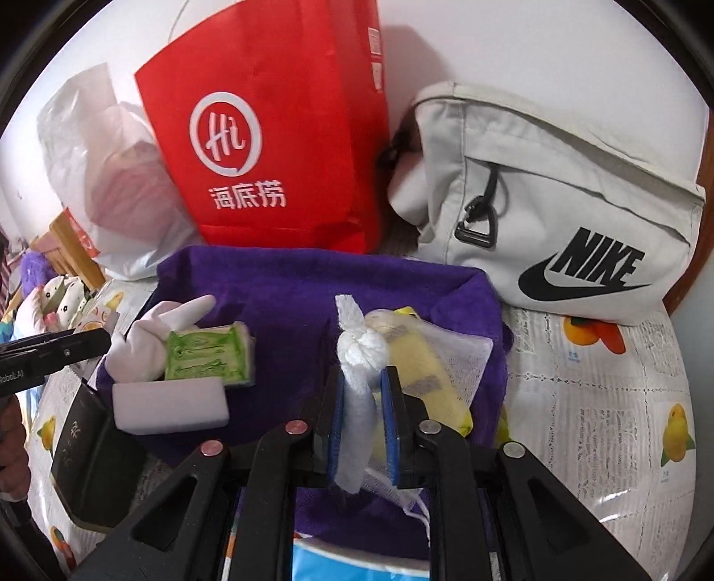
> How much more remote from the camera is the spot at pixel (495,350) than the white block near (169,404), in inches? Use a full sentence.
The distance from the camera to the spot at pixel (495,350) minus the distance to the white block near (169,404) comes out to 1.3 inches.
> Which has the lower depth value, the spot at pixel (222,287) or the grey Nike bag near (557,214)? Use a full sentence.
For the spot at pixel (222,287) versus the grey Nike bag near (557,214), closer to the camera is the grey Nike bag near (557,214).
> Tell which is farther away: the spot at pixel (211,229) or the spot at pixel (336,228). Use a full sentence.
Between the spot at pixel (211,229) and the spot at pixel (336,228), the one lying at greater depth is the spot at pixel (211,229).
> Work out how far the spot at pixel (316,475) is from the camera's viewpoint. [inches] Use a full sentence.
The range from the camera to the spot at pixel (316,475) is 2.4 inches.
> Quick check: how far is the grey Nike bag near (557,214) from the white block near (169,404), in inches? Use a full sentence.
Measured in 3D, the distance from the grey Nike bag near (557,214) to the white block near (169,404) is 11.2 inches.
> Report the point-to-point distance between the spot at pixel (495,350) and the spot at pixel (167,139). [inches] Use a full sentence.
distance from the spot at pixel (495,350) to the spot at pixel (167,139) is roughly 13.9 inches
